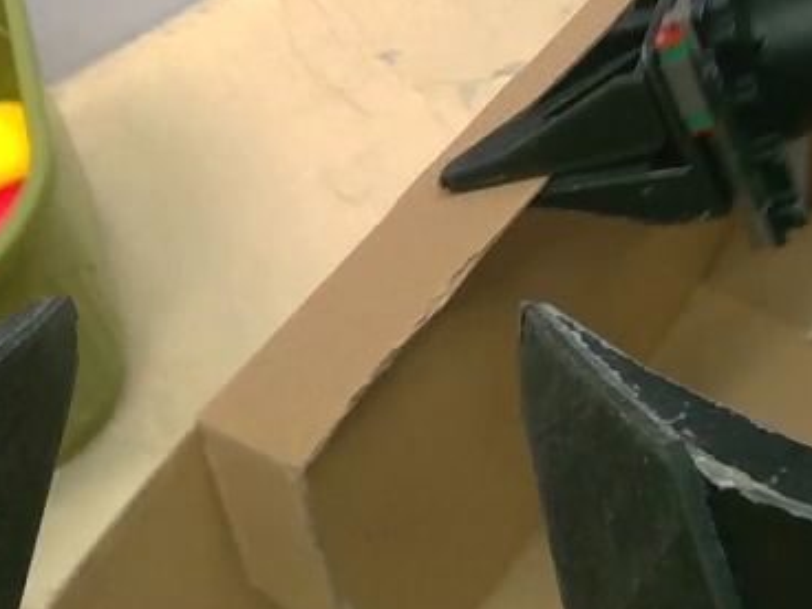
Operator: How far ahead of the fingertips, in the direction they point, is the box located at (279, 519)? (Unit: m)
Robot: 0.011 m
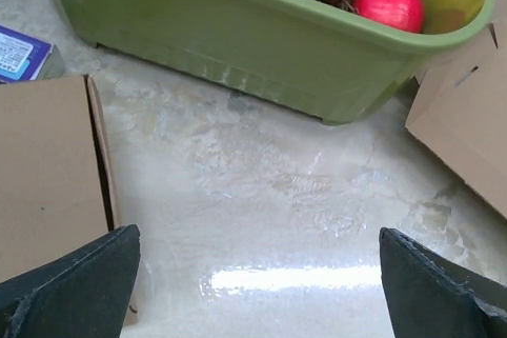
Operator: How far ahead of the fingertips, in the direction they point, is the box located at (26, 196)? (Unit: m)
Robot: 0.091 m
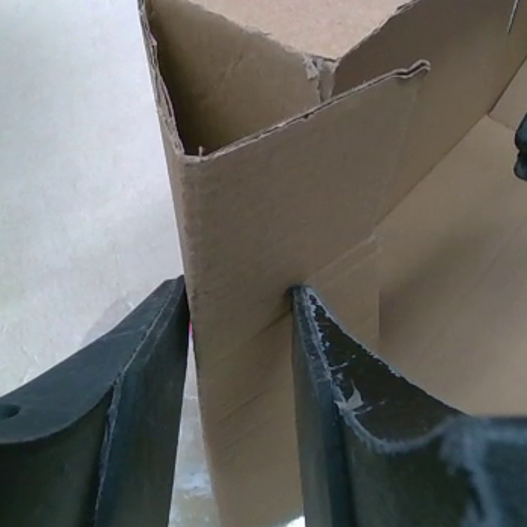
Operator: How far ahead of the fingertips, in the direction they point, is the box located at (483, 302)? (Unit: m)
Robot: 0.074 m
